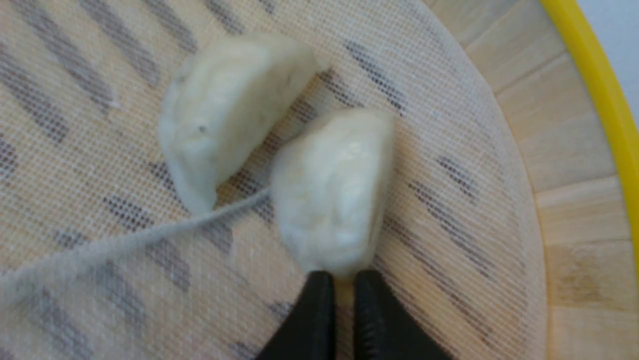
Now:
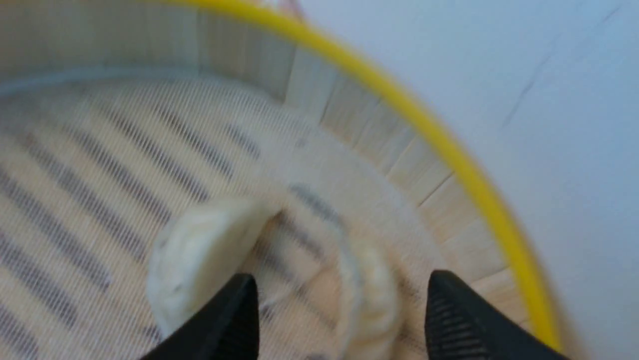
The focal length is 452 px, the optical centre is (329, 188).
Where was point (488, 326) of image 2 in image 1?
on the gripper
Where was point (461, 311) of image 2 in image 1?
on the gripper
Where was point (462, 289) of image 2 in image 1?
on the gripper
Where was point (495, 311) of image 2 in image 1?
on the gripper
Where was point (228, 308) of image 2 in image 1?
on the gripper
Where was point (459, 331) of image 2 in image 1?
on the gripper
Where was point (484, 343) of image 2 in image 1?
on the gripper
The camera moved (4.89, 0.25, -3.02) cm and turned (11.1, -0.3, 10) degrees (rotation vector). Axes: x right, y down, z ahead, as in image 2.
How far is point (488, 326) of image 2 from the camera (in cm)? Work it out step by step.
In image 1: it moves with the camera, so can't triangulate
Estimated depth: about 8.6 cm
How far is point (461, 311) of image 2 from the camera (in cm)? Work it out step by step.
In image 1: it moves with the camera, so can't triangulate
Estimated depth: about 9.3 cm
